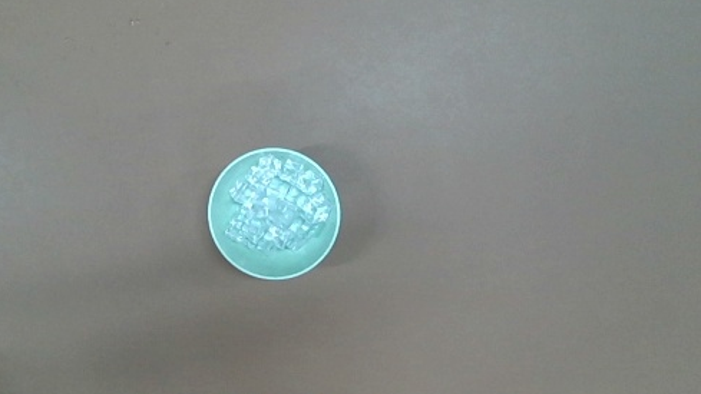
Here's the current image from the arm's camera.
Give me the width of the bowl at [274, 245], please. Measure in metres. Tell me briefly. I'd put it at 0.138 m.
